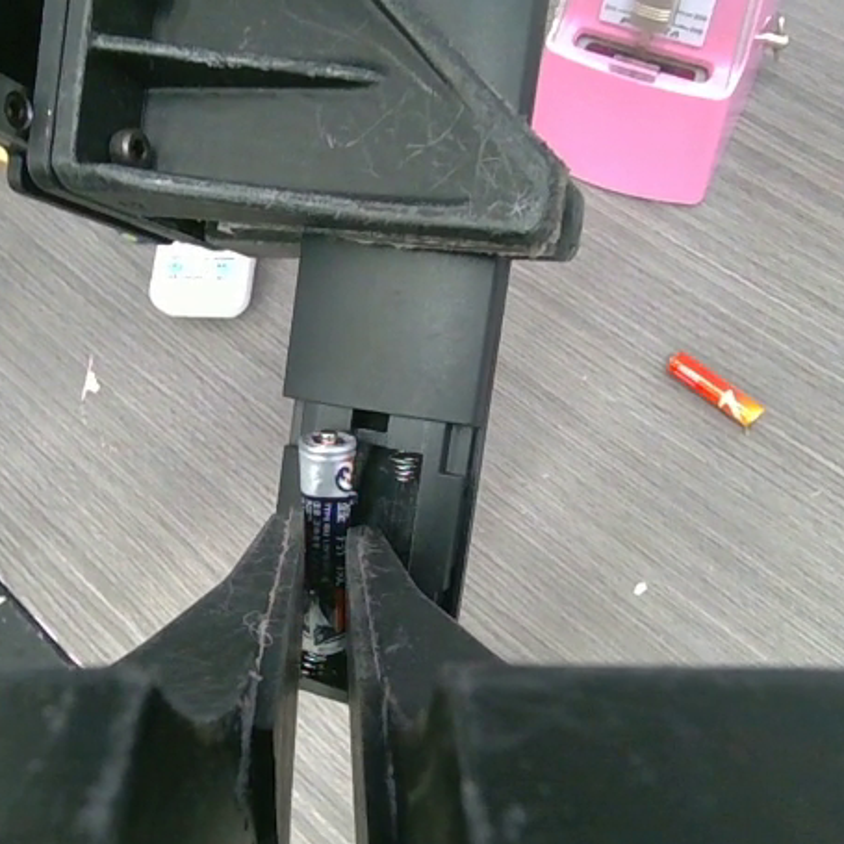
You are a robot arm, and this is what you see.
<question>Along the approach axis, how far is the remote ahead of the jaws?</question>
<answer>2.2 centimetres in the pointing direction.</answer>
<question>Along the approach axis, how far is the orange-red battery at [715, 390] ahead of the jaws?</question>
<answer>15.5 centimetres in the pointing direction.</answer>
<question>aim check on the dark cylindrical battery at [329, 479], tolerance 4 centimetres</question>
<answer>yes</answer>
<question>Give me the side offset to the orange-red battery at [715, 390], measured from the fingertips.</question>
<answer>It comes to 16.3 centimetres to the right.</answer>
<question>Is the remote sitting left or right of the fingertips?</question>
<answer>Should be right.</answer>
